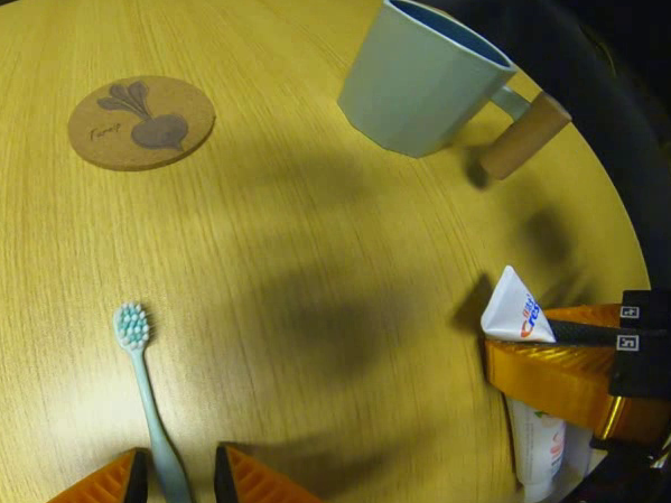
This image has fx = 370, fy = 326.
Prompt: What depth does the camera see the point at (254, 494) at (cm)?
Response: 8.6 cm

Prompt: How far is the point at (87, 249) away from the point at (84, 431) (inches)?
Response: 3.5 in

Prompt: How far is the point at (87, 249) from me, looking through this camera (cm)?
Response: 12.5 cm

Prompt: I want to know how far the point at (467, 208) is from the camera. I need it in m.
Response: 0.222 m

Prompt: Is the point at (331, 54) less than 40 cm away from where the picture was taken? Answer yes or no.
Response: yes

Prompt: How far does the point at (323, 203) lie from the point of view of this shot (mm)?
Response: 178 mm

